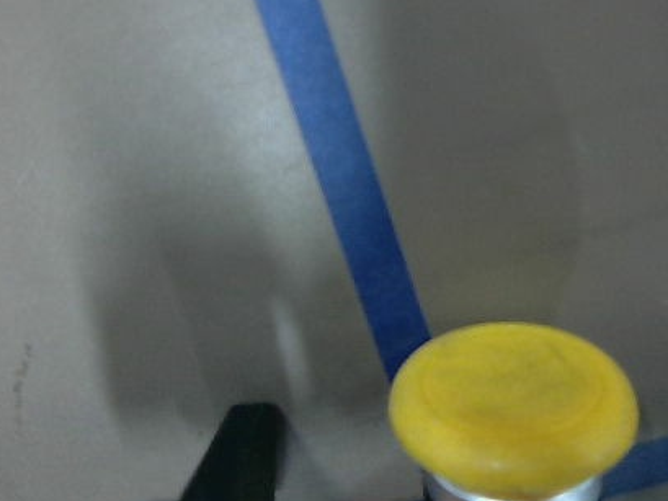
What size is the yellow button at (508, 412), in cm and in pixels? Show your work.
True size ≈ 3.8 cm
Endpoints: (391, 412), (636, 412)
Size in pixels = 636 − 391 = 245 px
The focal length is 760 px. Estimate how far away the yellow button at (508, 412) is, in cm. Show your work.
Depth = focal length × true size / size in pixels = 760 × 3.8 / 245 = 11.8 cm
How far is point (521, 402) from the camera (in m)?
0.116
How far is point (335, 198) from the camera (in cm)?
13.3
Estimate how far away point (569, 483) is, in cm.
11.0
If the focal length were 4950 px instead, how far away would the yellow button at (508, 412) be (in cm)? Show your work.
Depth = focal length × true size / size in pixels = 4950 × 3.8 / 245 = 76.8 cm
